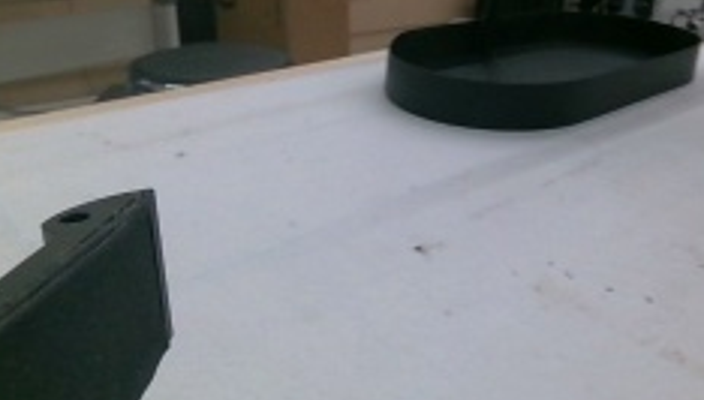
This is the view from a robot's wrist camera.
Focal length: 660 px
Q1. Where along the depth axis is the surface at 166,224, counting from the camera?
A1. 290 mm

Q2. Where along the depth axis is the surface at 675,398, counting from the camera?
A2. 187 mm

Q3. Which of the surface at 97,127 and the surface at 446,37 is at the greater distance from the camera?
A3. the surface at 446,37

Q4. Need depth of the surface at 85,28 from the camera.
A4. 1873 mm

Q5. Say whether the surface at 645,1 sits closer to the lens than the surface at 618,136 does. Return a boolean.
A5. false

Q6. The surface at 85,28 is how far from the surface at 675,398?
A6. 1954 mm

